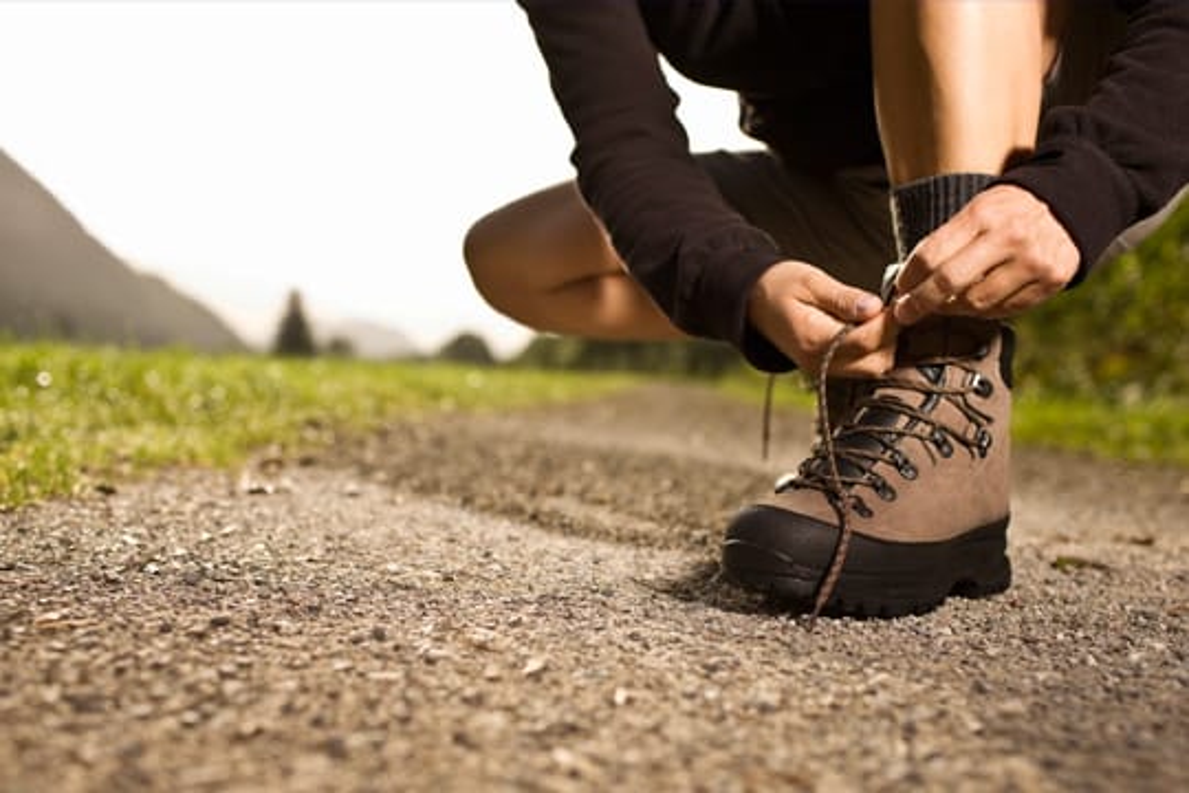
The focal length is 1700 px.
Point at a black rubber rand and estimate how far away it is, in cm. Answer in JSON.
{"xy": [864, 565], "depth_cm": 106.4}
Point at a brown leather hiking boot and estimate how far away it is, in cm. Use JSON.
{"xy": [897, 487], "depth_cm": 109.0}
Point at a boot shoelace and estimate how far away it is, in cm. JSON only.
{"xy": [886, 441], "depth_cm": 110.3}
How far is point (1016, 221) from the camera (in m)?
1.01
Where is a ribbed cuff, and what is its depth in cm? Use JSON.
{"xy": [930, 205], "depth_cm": 110.5}
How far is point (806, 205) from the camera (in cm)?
143.1
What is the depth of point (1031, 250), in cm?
101.1
